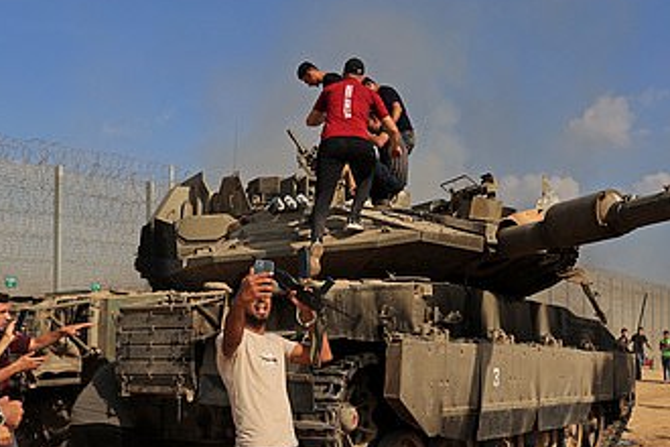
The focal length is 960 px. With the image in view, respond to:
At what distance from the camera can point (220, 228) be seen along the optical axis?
10.1 m

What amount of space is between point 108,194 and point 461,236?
8987 mm

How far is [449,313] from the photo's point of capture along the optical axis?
319 inches

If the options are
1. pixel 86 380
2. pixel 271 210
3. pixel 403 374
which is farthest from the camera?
pixel 271 210

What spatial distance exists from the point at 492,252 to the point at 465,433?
207 cm

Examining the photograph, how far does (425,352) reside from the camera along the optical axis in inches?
280

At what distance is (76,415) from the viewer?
24.2ft

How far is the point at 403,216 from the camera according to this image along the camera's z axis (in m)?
9.09

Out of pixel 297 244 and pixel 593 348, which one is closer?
pixel 297 244

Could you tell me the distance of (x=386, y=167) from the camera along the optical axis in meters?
9.17

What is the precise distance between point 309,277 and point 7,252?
867cm

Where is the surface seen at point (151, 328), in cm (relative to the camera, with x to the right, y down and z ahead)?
(-137, 79, 724)

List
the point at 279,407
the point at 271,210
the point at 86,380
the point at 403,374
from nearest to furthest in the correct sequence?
the point at 279,407, the point at 403,374, the point at 86,380, the point at 271,210

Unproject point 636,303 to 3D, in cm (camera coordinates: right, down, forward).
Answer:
(1155, 306, 3637)

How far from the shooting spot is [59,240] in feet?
50.3

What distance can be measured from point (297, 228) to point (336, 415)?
116 inches

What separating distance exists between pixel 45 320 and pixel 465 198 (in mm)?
4292

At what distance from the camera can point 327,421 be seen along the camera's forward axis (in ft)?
21.5

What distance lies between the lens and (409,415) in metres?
6.99

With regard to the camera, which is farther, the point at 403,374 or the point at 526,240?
the point at 526,240

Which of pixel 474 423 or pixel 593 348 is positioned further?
pixel 593 348

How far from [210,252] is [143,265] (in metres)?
1.75

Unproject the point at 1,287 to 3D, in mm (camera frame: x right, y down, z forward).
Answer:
(-4960, 963, 14509)
